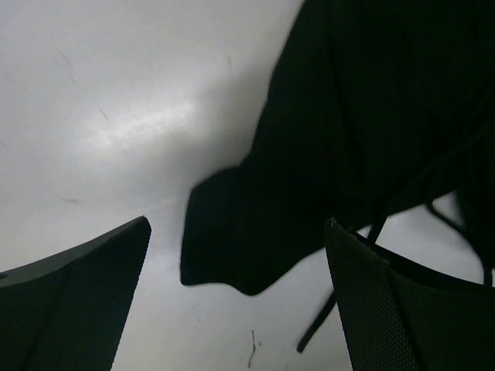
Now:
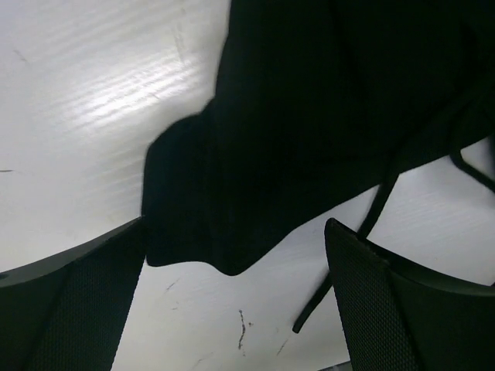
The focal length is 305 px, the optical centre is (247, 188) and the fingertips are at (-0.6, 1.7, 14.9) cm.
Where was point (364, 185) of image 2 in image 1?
[359, 225]
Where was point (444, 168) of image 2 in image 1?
[421, 214]
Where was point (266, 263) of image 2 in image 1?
[278, 291]
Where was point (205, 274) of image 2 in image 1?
[227, 296]
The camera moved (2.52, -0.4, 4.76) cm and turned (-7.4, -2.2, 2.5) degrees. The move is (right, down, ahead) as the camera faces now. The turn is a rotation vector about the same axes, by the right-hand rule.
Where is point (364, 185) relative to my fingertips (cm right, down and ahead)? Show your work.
Same point in image 1: (359, 225)
Lens distortion: small
Without the rotation = (359, 225) rotated by (7.4, 2.2, -2.5) degrees = (372, 180)
Shift in x = 372 − 364 = 8 px, too small to triangulate
Depth ≈ 19.2 cm
Right of the camera = (x − centre x) × depth ÷ focal length = (364 − 247) × 19.2 ÷ 305 = 7.4 cm
Down from the camera = (y − centre y) × depth ÷ focal length = (185 − 188) × 19.2 ÷ 305 = -0.2 cm
Offset = (right, down, depth) − fingertips = (7.4, -0.2, 19.2) − (-0.6, 1.7, 14.9) = (8.0, -1.9, 4.3) cm
Would the fingertips close on that exact spot? no
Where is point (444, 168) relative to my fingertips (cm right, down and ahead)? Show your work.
Same point in image 1: (421, 214)
Lens distortion: small
Without the rotation = (421, 214) rotated by (7.4, 2.2, -2.5) degrees = (437, 167)
Shift in x = 437 − 444 = -7 px, too small to triangulate
Depth ≈ 19.6 cm
Right of the camera = (x − centre x) × depth ÷ focal length = (444 − 247) × 19.6 ÷ 305 = 12.7 cm
Down from the camera = (y − centre y) × depth ÷ focal length = (168 − 188) × 19.6 ÷ 305 = -1.3 cm
Offset = (right, down, depth) − fingertips = (12.7, -1.3, 19.6) − (-0.6, 1.7, 14.9) = (13.3, -3.0, 4.7) cm
Would the fingertips close on that exact spot? no
